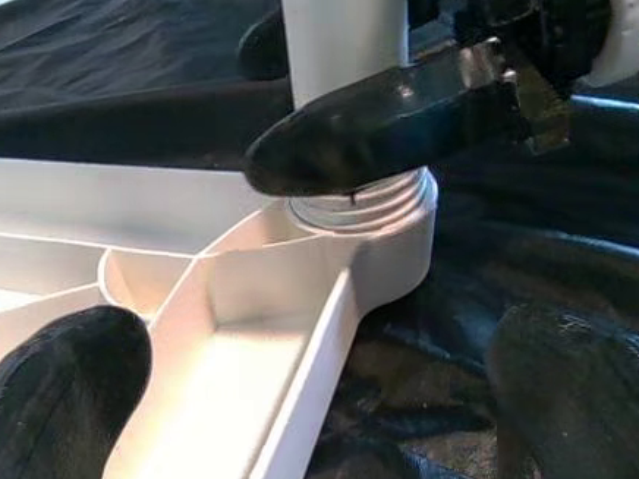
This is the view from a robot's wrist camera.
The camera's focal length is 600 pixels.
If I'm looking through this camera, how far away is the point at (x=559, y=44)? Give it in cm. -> 16.8 cm
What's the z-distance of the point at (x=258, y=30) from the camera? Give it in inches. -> 9.0 in
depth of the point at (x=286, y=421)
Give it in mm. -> 138 mm
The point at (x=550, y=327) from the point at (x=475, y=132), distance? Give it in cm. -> 8.8 cm
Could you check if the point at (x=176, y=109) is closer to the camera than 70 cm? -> Yes
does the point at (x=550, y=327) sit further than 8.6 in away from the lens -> No
